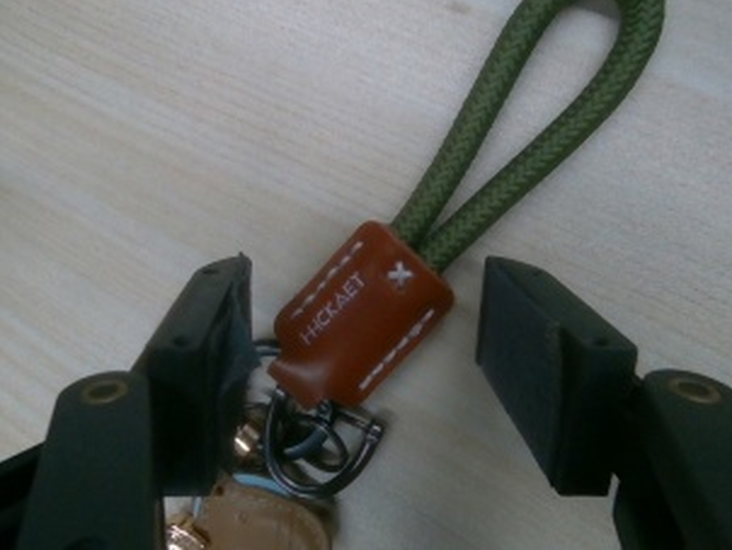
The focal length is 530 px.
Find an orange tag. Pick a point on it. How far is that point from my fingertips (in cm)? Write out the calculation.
Where the fingertips would meet: at (360, 289), depth ≈ 11.2 cm
Orange tag: at (372, 304), depth ≈ 10.6 cm
Ahead = object depth − fingertip depth = 10.6 − 11.2 = -0.6 cm
Right of the fingertips ≈ 0.2 cm
Down from the fingertips ≈ 0.3 cm
Distance = √(ahead² + right² + down²) = √((-0.6)² + 0.2² + 0.3²) = 0.7 cm
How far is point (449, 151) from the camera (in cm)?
10.7
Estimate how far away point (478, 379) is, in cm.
11.3
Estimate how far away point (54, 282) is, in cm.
13.6
